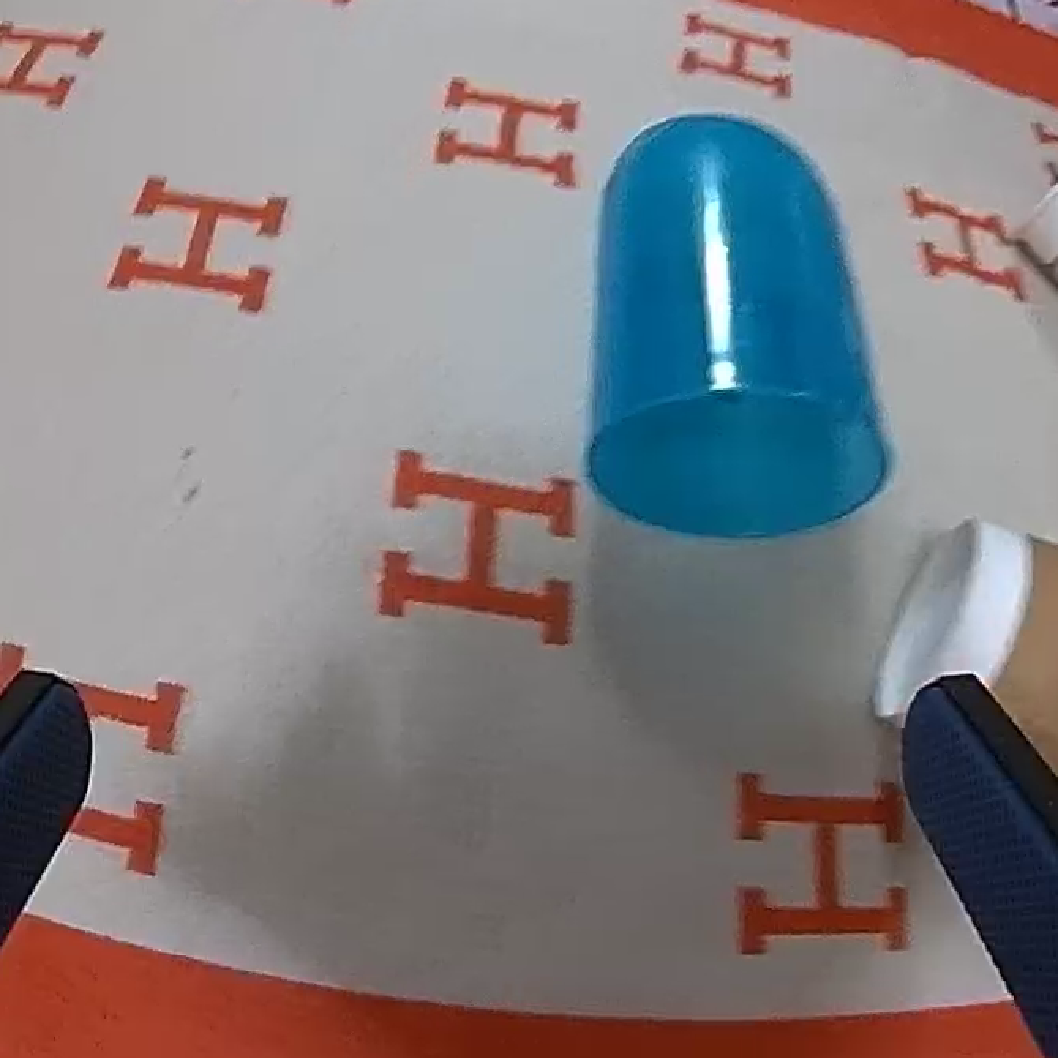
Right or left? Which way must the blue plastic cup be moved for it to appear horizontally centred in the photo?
left
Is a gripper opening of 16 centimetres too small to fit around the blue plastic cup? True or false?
false
